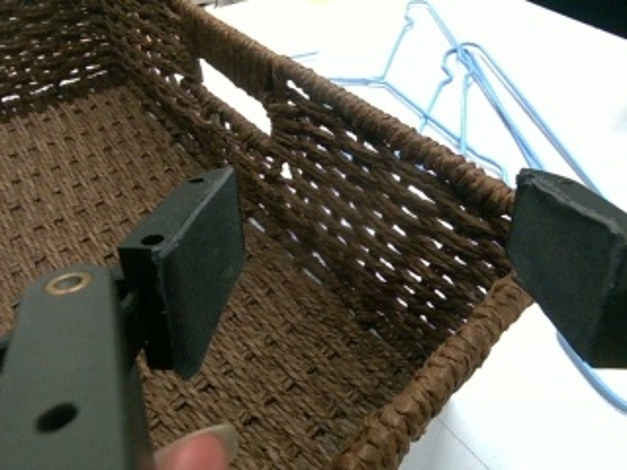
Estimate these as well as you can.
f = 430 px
Along the camera's viewing axis, the point at column 314, row 196 is 21.5 cm out.
The estimated depth of the point at column 61, row 187 from the camera is 29.3 cm.
The z-distance from the camera to the point at column 428, row 378 is 9.0 cm.
Measured from the camera, the closer of the point at column 51, row 220 and the point at column 479, row 234 is the point at column 479, row 234.
In the depth comparison of the point at column 453, row 363 and the point at column 451, row 208, the closer one is the point at column 453, row 363.
The point at column 479, row 234 lies at a distance from the point at column 61, row 187 of about 26.9 cm.
